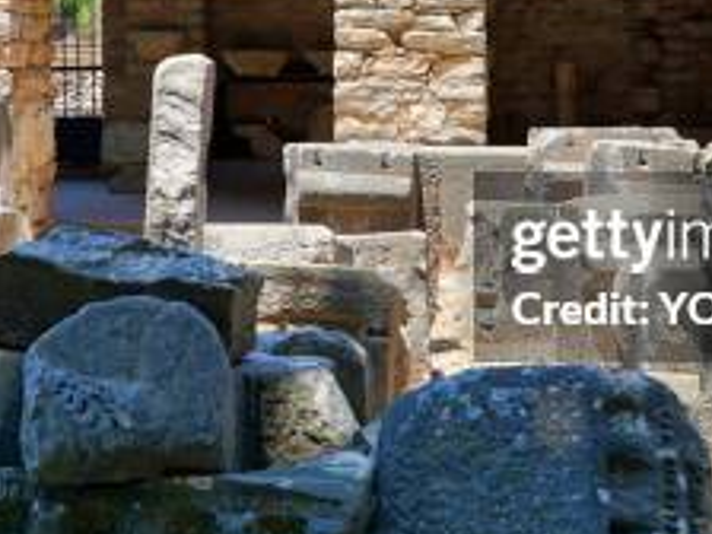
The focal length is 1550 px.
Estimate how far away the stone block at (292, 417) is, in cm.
307.4
